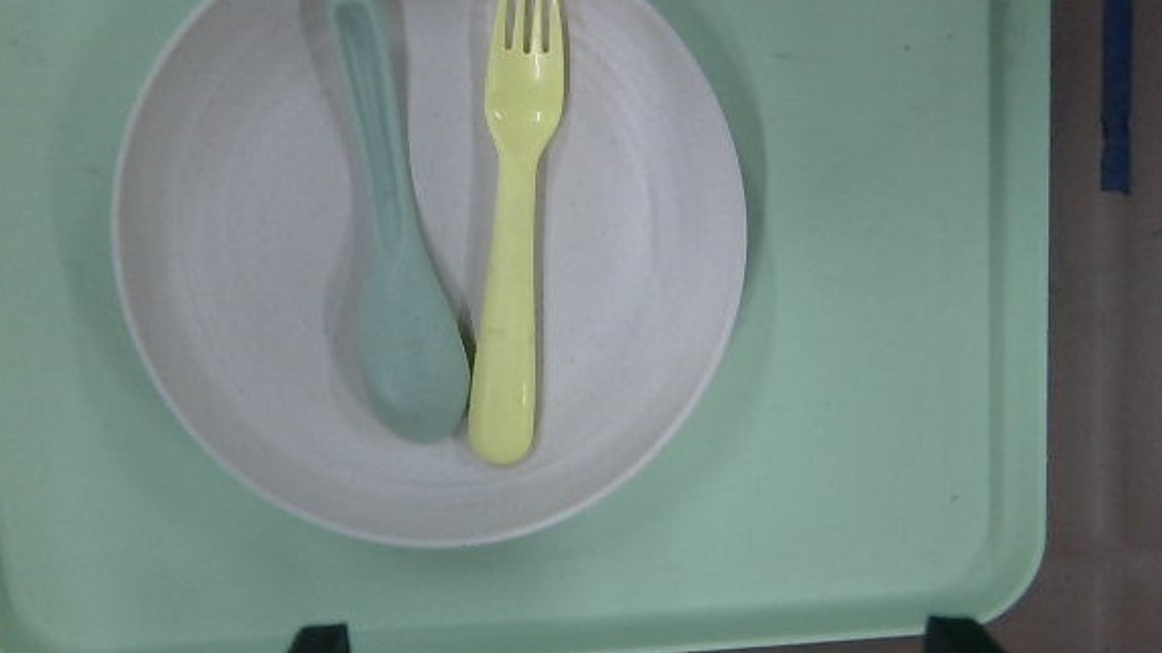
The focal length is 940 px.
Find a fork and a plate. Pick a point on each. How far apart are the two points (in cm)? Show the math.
Fork: at (528, 45), depth ≈ 29.7 cm
Plate: at (240, 211), depth ≈ 30.7 cm
Gap in the image plane ≈ 10.7 cm
Depth gap = 30.7 − 29.7 = 1.0 cm
Total distance = √(gap in the image plane² + depth gap²) = √(10.7² + 1.0²) = 10.7 cm
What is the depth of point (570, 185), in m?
0.311
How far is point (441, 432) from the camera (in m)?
0.322
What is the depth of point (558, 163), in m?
0.309
